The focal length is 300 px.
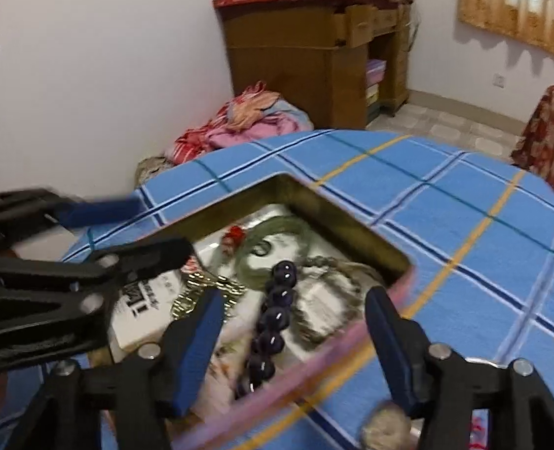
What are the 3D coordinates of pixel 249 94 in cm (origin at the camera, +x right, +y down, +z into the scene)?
(-11.8, -53.5, 116.6)

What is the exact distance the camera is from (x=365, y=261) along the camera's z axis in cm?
22.1

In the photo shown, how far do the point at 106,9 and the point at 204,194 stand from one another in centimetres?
100.8

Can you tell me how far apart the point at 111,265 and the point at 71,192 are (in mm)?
1125

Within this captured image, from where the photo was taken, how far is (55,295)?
82 mm

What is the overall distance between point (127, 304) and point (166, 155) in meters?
1.070

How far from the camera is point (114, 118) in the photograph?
3.263 feet

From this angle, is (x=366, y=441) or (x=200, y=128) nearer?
(x=366, y=441)

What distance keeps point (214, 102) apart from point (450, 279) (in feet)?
4.522

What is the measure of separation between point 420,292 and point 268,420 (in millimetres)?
140

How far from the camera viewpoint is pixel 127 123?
104.9cm

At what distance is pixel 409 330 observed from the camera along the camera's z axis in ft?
0.283

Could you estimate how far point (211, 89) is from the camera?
130.2 centimetres

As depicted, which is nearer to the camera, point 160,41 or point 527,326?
point 527,326

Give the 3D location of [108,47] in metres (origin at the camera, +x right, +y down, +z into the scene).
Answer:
(-0.623, -0.635, 0.834)

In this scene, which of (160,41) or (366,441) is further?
(160,41)

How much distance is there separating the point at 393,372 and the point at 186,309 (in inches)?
6.68

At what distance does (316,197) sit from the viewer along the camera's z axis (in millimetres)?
240

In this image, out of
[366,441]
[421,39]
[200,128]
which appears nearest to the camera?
[366,441]

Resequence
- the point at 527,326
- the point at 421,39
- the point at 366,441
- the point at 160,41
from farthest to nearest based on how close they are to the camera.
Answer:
1. the point at 421,39
2. the point at 160,41
3. the point at 527,326
4. the point at 366,441

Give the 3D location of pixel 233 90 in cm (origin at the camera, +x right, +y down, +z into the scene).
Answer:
(-22.3, -67.5, 140.4)

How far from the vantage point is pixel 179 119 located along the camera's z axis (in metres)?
1.242

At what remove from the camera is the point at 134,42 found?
908 millimetres
